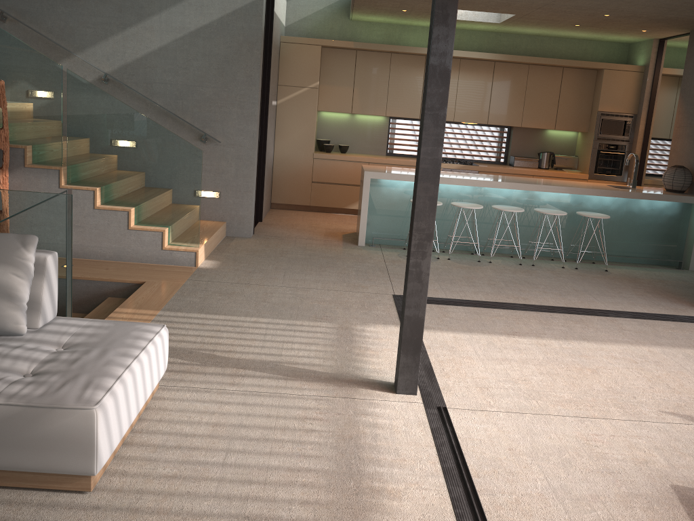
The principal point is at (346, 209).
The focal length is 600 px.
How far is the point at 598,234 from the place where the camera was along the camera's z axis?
7.03m

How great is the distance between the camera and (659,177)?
9764mm

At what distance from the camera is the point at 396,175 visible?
704 centimetres

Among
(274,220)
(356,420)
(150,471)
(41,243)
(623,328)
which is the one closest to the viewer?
(150,471)

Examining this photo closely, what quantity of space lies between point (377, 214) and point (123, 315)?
361 cm

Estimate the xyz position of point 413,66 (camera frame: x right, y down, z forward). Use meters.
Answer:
(1.01, -2.17, 9.05)

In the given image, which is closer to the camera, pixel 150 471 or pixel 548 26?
pixel 150 471

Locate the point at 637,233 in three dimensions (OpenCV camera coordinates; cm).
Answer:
(357, 28, 737)

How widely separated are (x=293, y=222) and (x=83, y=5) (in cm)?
367

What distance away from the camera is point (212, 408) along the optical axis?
3173mm

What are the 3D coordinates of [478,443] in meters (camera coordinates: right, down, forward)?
(0.67, 1.20, 3.07)

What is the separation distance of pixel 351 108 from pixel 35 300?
6609 mm

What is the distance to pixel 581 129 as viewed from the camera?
30.3 ft

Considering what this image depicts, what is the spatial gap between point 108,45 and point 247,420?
5.18 metres

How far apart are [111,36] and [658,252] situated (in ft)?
22.9

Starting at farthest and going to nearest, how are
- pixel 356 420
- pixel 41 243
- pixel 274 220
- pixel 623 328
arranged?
pixel 274 220 → pixel 623 328 → pixel 41 243 → pixel 356 420

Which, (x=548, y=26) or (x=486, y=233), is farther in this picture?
(x=548, y=26)

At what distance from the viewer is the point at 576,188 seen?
23.3 ft

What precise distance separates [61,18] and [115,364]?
5.36 m

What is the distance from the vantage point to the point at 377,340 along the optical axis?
168 inches

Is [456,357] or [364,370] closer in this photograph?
[364,370]

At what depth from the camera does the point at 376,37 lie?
934 centimetres

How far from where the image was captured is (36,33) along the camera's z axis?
6.72 m
